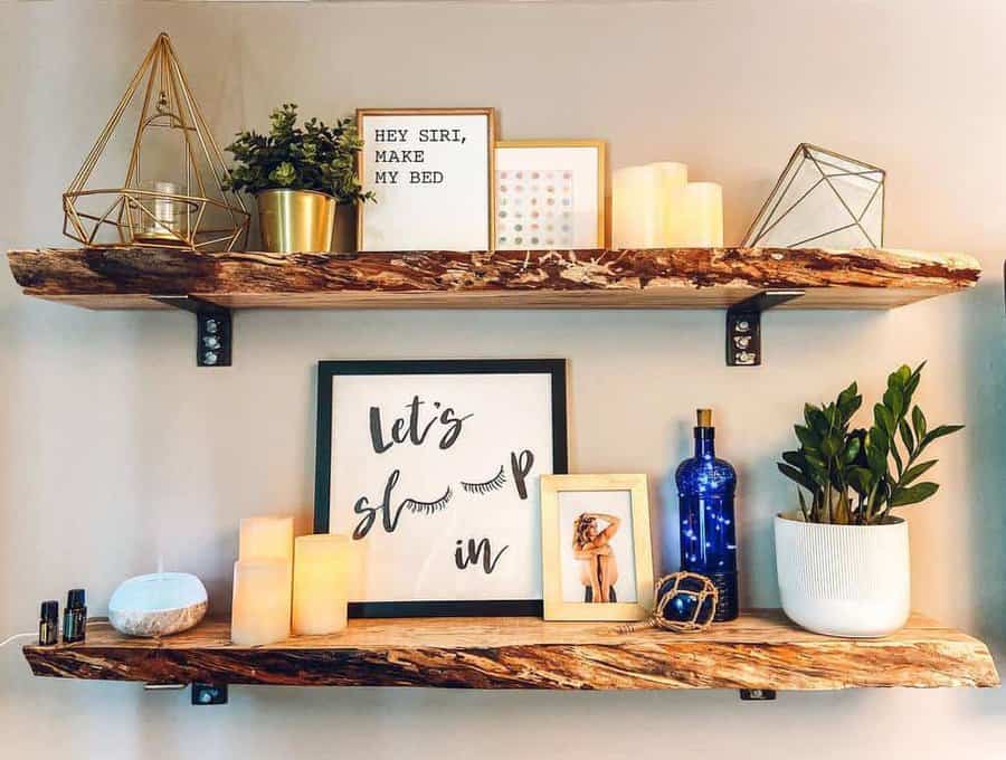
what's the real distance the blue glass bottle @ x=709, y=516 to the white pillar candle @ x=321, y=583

1.8 feet.

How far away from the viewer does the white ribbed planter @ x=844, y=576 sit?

5.0 feet.

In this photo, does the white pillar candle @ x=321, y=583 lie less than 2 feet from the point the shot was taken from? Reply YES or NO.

NO.

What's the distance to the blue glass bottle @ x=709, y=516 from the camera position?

5.4 feet.

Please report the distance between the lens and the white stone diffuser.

5.1 feet.

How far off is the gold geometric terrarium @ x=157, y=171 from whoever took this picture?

5.6 feet.

